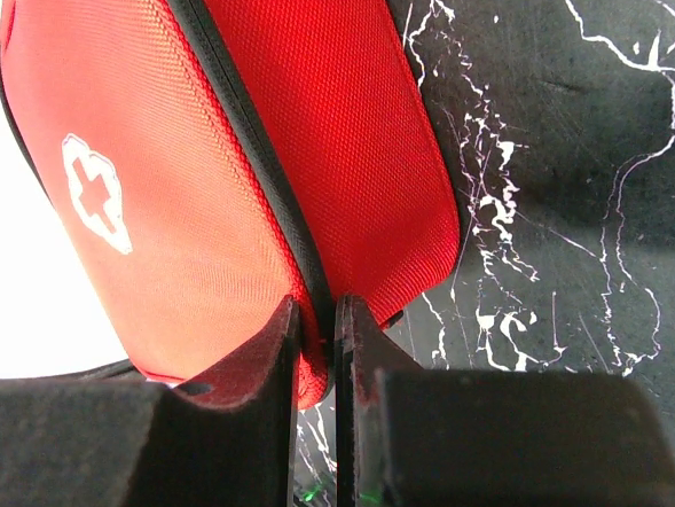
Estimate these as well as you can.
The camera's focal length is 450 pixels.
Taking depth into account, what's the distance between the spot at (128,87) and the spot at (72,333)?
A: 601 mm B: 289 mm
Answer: A: 601 mm
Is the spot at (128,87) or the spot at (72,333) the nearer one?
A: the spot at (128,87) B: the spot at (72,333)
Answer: A: the spot at (128,87)
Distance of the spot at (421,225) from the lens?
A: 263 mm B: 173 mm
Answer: B: 173 mm
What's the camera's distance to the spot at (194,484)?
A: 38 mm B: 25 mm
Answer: A: 38 mm
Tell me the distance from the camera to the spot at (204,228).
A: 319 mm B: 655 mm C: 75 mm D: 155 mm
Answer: D: 155 mm
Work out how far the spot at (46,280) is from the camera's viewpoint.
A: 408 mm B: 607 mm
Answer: B: 607 mm
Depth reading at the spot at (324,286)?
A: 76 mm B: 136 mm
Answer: B: 136 mm
